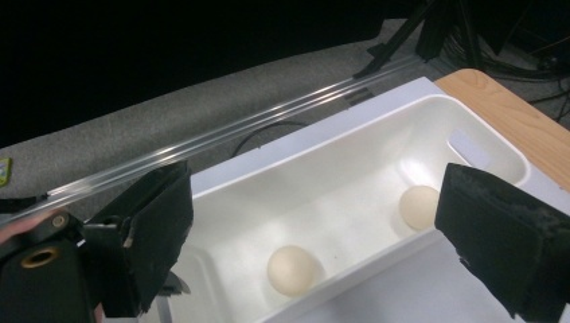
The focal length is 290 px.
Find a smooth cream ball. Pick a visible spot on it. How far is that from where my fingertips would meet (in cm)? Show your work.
Where the fingertips would meet: at (307, 178), depth ≈ 11.2 cm
Smooth cream ball: at (420, 198), depth ≈ 26.7 cm
Ahead = object depth - fingertip depth = 26.7 - 11.2 = 15.5 cm
Right of the fingertips ≈ 11.5 cm
Down from the fingertips ≈ 2.8 cm
Distance = sqrt(ahead^2 + right^2 + down^2) = sqrt(15.5^2 + 11.5^2 + 2.8^2) = 19.5 cm
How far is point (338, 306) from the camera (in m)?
0.250
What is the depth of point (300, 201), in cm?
28.7
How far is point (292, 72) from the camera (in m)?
1.422
